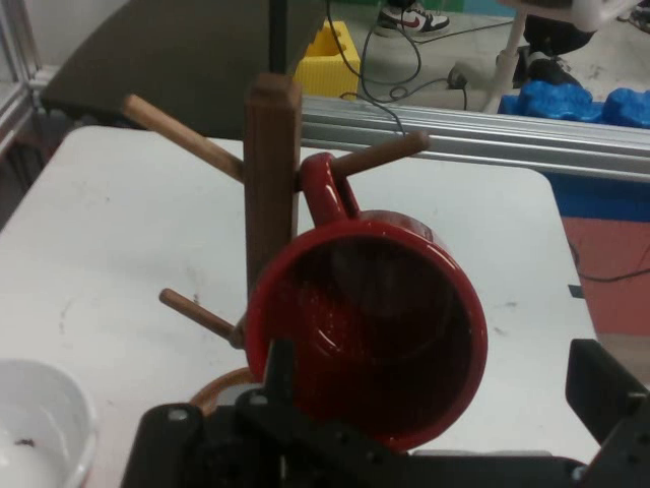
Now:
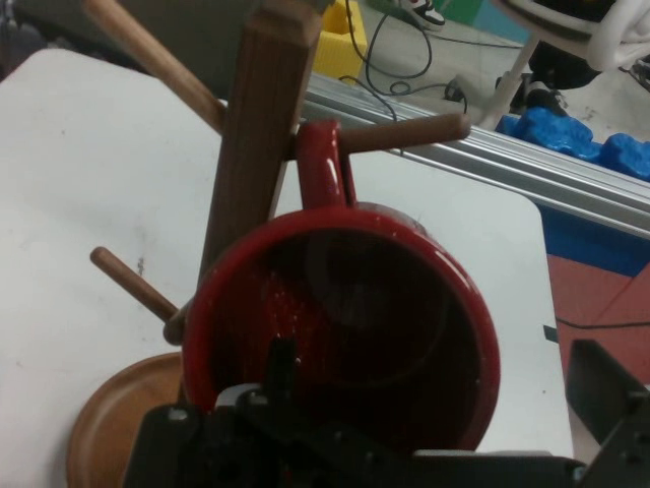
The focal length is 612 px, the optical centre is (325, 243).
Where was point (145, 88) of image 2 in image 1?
[169, 145]
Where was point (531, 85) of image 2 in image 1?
[530, 57]
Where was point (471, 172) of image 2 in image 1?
[478, 155]
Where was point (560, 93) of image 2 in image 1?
[561, 58]
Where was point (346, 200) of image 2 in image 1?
[348, 214]
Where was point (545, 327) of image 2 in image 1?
[570, 286]
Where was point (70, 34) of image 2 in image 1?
[93, 109]
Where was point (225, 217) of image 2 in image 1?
[259, 244]
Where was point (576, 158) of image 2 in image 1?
[579, 121]
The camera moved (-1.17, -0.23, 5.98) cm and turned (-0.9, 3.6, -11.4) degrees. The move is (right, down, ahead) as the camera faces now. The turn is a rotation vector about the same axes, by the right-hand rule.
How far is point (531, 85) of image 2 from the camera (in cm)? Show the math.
Same point in image 1: (530, 57)
Lens distortion: small
Corrected for the turn = (530, 57) rotated by (0.9, -3.6, 11.4) degrees = (522, 90)
Disparity in x = 522 - 531 = -9 px, too small to triangulate
Depth by eye ~ 229.6 cm
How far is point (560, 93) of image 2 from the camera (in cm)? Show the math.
Same point in image 1: (561, 58)
Lens distortion: small
Corrected for the turn = (561, 58) rotated by (0.9, -3.6, 11.4) degrees = (551, 98)
Disparity in x = 551 - 560 = -9 px, too small to triangulate
Depth by eye ~ 235.5 cm
